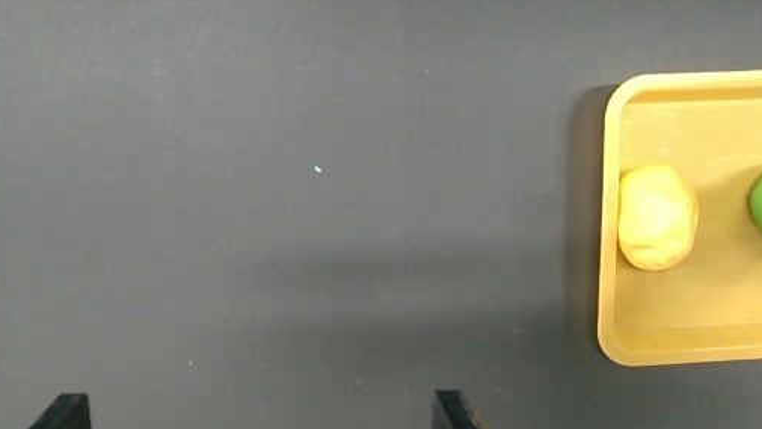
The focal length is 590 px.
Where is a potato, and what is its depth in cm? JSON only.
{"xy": [655, 216], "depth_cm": 49.2}
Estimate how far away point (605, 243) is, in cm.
51.7
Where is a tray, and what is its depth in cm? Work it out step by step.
Position in the image: (688, 331)
Endpoints: (686, 73), (686, 363)
Size in the image = 363 - 73 = 290 px
Physical size: about 26.5 cm
Distance from the camera = focal length * physical size / size in the image = 590 * 26.5 / 290 = 53.9 cm
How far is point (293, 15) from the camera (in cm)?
50.6
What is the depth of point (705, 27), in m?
0.523
